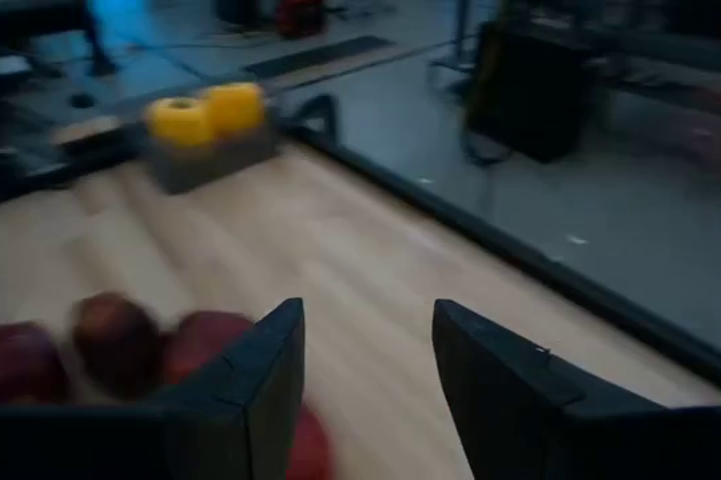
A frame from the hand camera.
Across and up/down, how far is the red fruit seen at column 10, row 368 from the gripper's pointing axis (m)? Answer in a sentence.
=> Shift 0.211 m to the left and 0.111 m down.
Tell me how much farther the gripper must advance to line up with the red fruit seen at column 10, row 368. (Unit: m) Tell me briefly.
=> Looks like 0.126 m.
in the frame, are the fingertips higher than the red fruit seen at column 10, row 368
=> Yes.
